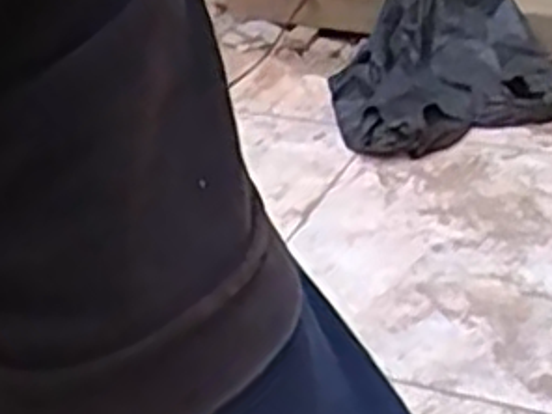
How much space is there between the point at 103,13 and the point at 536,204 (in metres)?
0.95

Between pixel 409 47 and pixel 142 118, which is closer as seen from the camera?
pixel 142 118

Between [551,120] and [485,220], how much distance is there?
9.93 inches

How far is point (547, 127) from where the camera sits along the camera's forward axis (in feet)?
4.10

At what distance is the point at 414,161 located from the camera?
119.5 centimetres

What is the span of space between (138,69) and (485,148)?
1046 mm

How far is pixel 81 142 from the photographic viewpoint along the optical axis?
7.84 inches

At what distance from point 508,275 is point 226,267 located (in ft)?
2.70

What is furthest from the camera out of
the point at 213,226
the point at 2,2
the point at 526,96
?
the point at 526,96

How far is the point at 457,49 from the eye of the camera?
134.9 cm

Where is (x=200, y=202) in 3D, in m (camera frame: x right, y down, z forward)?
(-0.015, -0.001, 0.218)

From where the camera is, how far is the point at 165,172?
212mm

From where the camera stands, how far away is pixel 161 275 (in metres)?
0.21

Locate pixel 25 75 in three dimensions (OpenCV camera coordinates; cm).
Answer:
(-4.4, -2.3, 19.4)

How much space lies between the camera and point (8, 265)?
0.20 meters

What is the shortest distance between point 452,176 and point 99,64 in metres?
1.01

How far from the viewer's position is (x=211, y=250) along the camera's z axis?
214mm

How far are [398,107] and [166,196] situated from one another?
1.06 meters

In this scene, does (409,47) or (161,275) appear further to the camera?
(409,47)

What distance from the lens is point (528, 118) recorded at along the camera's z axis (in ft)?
4.12

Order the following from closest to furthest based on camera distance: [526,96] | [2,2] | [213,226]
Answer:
[2,2] < [213,226] < [526,96]

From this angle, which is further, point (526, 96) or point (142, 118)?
point (526, 96)

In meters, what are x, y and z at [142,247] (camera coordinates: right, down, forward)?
(-0.025, 0.008, 0.204)
